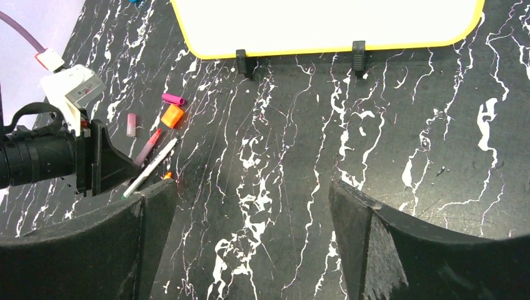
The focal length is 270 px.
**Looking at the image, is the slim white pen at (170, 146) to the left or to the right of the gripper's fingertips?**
left

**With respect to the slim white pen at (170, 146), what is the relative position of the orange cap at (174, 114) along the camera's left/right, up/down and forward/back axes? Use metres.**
right by 0.004 m, up by 0.049 m and forward by 0.003 m

